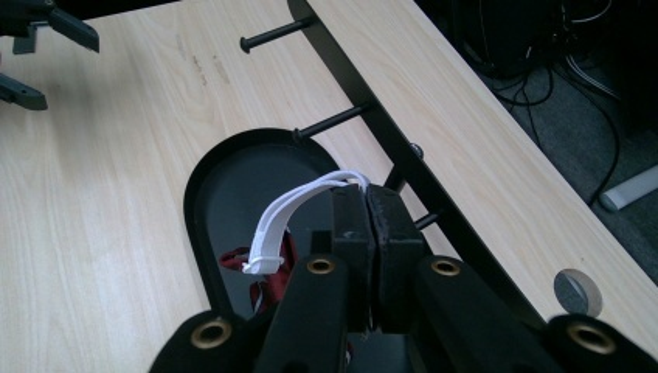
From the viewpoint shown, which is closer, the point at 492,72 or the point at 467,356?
the point at 467,356

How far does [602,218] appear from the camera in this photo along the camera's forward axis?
1175 mm

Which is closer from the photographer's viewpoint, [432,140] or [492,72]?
[432,140]

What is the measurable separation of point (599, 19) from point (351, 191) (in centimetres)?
166.7

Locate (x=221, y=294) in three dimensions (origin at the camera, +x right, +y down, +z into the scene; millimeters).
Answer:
(-97, 97, 303)

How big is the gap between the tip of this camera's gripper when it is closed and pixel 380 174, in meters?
0.266

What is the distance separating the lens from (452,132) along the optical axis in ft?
1.339

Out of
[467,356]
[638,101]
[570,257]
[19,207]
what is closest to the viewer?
[467,356]

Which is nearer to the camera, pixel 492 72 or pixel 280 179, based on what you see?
pixel 280 179

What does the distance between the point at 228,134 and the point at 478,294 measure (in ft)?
1.168

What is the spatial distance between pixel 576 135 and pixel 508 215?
4.147 ft

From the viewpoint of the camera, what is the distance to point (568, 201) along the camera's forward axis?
0.383 metres

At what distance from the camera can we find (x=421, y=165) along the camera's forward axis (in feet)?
0.506

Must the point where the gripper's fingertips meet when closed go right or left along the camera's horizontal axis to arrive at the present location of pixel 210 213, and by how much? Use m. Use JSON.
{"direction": "left", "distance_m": 0.126}

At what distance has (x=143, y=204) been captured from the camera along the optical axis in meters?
0.334

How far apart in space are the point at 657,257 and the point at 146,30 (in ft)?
5.145

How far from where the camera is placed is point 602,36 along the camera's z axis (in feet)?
4.500

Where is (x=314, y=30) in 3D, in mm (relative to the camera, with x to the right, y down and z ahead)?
(-8, -89, 192)

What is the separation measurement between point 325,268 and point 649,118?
1778 mm

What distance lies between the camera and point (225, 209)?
1.110ft

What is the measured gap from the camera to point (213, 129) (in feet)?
1.247

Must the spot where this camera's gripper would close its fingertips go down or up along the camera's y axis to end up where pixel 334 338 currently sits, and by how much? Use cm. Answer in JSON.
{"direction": "down", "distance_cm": 1.7}

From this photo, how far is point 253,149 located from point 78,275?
198mm

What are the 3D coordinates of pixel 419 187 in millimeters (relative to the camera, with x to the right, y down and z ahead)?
(44, 1, 164)

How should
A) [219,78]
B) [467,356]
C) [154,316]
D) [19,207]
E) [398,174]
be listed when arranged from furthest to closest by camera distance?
[219,78], [19,207], [154,316], [398,174], [467,356]

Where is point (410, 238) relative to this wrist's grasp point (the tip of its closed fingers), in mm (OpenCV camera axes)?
(9, 5, -37)

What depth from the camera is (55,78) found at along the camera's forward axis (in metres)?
0.391
